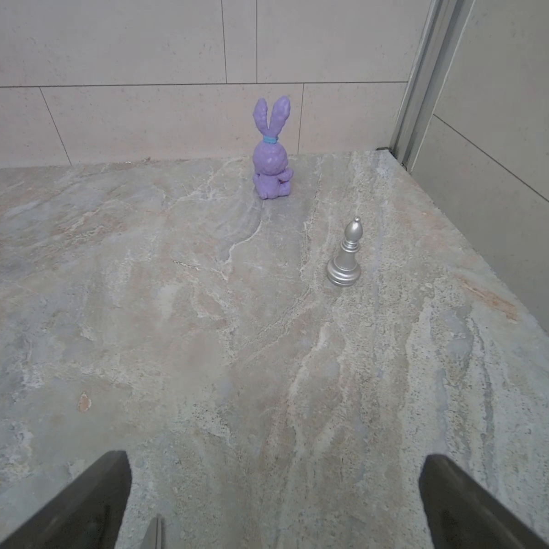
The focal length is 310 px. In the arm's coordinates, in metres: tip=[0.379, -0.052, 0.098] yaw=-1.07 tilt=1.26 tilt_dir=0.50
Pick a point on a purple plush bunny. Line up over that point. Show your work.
Purple plush bunny: pixel (273, 176)
Where the gripper would land: (272, 528)
Error right in the image ≈ -0.003 m
Error up in the image ≈ 0.282 m
Image right, in the arm's axes = (cos(yaw), sin(yaw)) = (cos(-1.07), sin(-1.07)) = (0.480, -0.877)
Image up, in the arm's axes = (-sin(yaw), cos(yaw)) = (0.877, 0.480)
Move = error right · image right + error up · image up = -0.003 · (0.480, -0.877) + 0.282 · (0.877, 0.480) = (0.246, 0.138) m
Target = tip + move = (0.379, -0.052) + (0.246, 0.138) = (0.625, 0.086) m
Length of the move = √(0.246² + 0.138²) = 0.282 m
Lined up before moving (within 0.02 m)? 0.282 ≥ 0.02, so no
